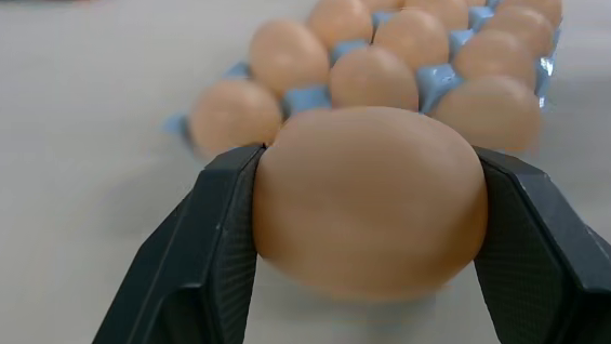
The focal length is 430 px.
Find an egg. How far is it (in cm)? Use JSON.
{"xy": [371, 202], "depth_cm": 8.1}
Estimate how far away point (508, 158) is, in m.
0.09
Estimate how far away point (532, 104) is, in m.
0.18
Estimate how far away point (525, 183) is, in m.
0.07
